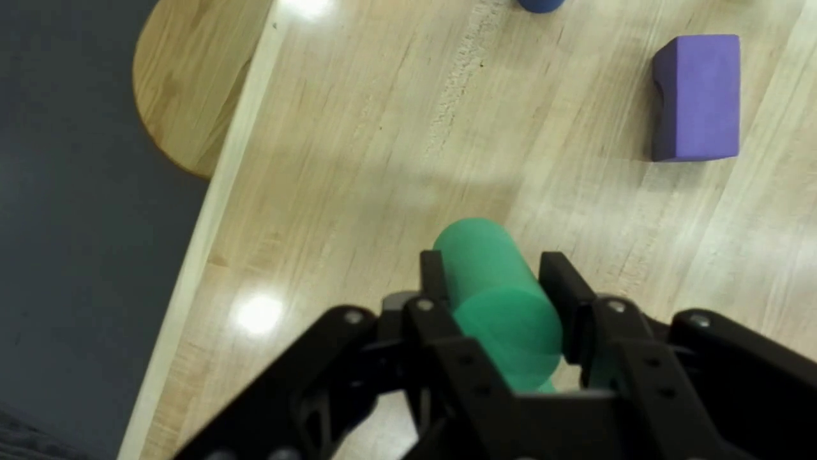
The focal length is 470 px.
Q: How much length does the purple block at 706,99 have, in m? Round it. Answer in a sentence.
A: The physical length of the purple block at 706,99 comes to roughly 0.08 m.
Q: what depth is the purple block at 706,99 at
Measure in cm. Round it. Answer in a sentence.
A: The range from the camera to the purple block at 706,99 is 30 cm.
